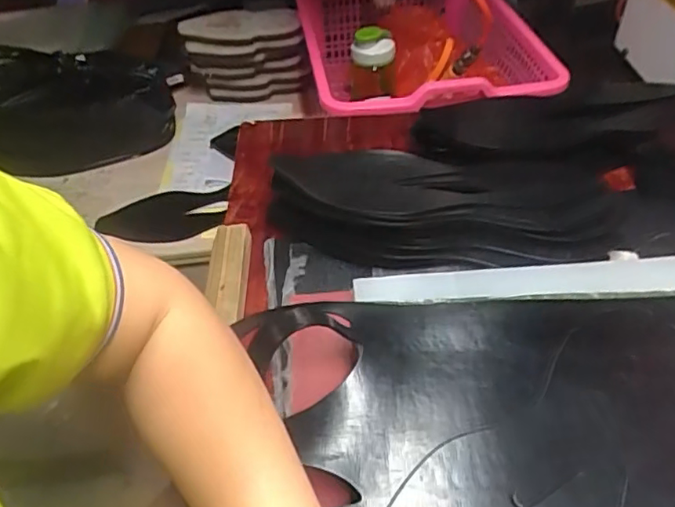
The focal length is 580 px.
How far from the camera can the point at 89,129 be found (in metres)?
1.11

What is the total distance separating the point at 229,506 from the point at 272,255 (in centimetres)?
32.8

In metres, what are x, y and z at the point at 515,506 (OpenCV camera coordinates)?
(0.106, 0.151, 0.347)

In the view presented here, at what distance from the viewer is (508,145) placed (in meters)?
0.61

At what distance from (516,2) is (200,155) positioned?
1555mm

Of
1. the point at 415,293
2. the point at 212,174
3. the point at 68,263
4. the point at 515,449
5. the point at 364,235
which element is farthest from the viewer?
the point at 212,174

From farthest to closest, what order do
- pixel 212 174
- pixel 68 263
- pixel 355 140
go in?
pixel 212 174 > pixel 355 140 > pixel 68 263

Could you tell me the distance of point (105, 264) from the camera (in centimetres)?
28.7

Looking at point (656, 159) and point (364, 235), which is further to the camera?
point (656, 159)

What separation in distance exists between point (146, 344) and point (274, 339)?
0.11 meters

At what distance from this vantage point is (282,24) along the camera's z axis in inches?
41.76

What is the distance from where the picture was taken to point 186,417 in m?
0.29

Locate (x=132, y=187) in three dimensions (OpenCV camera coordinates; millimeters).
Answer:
(-355, -115, 1005)

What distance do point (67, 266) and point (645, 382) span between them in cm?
37.7

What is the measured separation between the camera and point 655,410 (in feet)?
1.28

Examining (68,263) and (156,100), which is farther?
(156,100)

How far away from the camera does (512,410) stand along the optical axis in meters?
0.40

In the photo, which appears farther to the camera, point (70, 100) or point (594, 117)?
point (70, 100)

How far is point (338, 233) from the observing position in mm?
544

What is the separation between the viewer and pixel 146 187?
998 millimetres

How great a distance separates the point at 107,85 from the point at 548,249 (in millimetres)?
826

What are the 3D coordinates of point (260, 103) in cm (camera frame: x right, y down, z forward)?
(-14.8, -28.9, 111.7)

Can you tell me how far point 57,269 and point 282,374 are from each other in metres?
0.24
